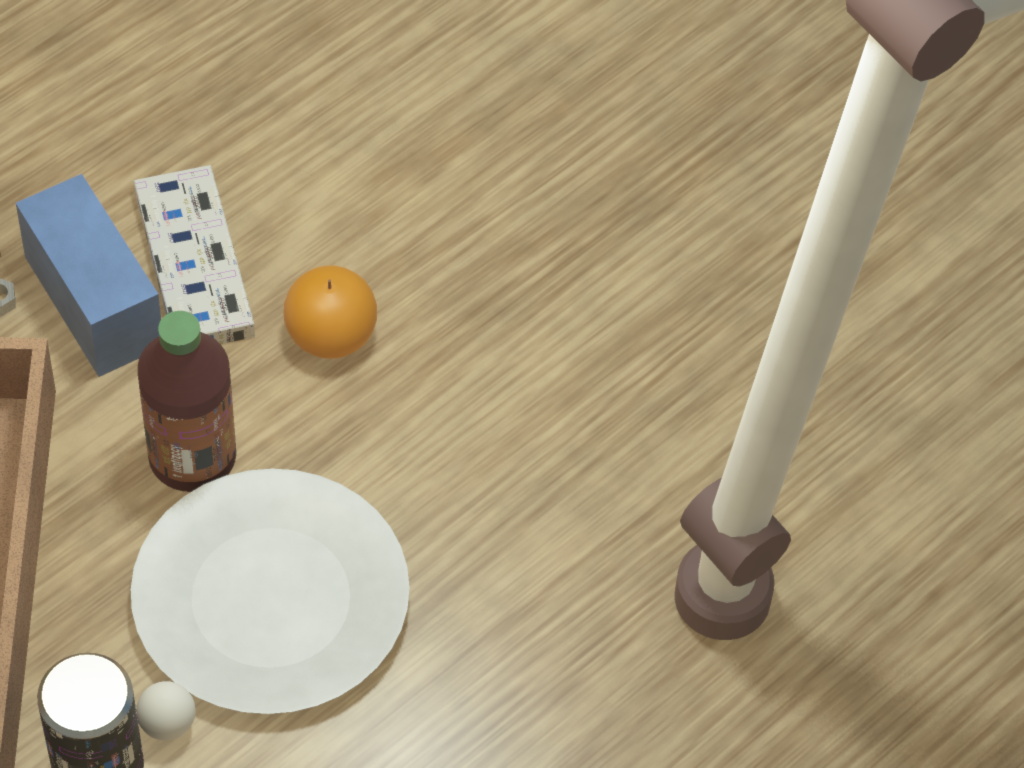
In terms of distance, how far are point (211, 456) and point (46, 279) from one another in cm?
22.2

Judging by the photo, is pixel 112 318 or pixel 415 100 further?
pixel 415 100

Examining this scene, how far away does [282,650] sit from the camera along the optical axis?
7.533 ft

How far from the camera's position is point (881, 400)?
2.435m

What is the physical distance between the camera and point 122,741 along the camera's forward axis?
2158mm

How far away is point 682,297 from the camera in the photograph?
8.140 feet

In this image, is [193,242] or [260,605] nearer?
[260,605]

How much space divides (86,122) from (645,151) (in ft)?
1.513

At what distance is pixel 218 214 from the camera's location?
8.149ft

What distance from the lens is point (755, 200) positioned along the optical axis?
253.5 cm

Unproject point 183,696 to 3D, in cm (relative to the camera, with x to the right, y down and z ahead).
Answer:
(-23.7, 22.5, 223.6)

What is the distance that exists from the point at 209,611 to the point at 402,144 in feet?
1.508

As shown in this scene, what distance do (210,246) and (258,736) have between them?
0.424 m

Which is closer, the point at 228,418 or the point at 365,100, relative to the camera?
the point at 228,418

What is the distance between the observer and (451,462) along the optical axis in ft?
7.848

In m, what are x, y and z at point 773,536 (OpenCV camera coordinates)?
(0.187, 0.109, 2.214)

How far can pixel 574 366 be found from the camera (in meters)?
2.443
